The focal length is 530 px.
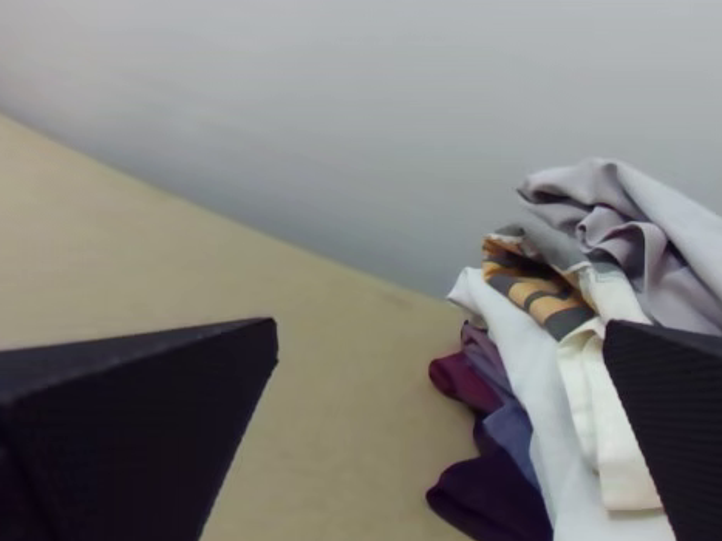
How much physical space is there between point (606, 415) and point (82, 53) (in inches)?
29.43

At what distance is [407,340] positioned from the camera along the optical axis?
46.5 cm

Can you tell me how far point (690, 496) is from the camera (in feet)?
0.223

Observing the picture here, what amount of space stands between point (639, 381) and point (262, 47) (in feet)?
1.960

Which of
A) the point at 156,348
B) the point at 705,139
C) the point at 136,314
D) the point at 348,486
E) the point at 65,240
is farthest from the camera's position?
the point at 705,139

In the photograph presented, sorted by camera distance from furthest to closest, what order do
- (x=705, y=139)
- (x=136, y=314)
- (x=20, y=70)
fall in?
(x=20, y=70) → (x=705, y=139) → (x=136, y=314)

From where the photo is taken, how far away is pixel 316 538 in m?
0.237

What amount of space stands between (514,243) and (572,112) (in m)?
0.299

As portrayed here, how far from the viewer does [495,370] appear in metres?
0.353

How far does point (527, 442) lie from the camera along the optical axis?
0.297m

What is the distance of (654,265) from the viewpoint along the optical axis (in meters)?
0.251

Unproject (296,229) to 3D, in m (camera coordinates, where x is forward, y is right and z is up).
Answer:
(0.641, -0.079, 0.048)

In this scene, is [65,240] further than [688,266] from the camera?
Yes

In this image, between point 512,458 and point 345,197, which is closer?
point 512,458

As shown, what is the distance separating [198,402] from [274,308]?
366 millimetres

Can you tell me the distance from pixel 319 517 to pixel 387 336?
0.743ft

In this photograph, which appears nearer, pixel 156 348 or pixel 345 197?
pixel 156 348

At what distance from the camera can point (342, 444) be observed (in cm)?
31.2

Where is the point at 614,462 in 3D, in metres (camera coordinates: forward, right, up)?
(0.207, 0.108, -0.090)

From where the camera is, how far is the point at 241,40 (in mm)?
587

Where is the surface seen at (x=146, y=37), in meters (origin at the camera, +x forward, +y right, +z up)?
(0.608, -0.293, 0.289)

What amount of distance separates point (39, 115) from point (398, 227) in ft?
1.843

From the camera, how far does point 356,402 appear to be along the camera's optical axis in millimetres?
356
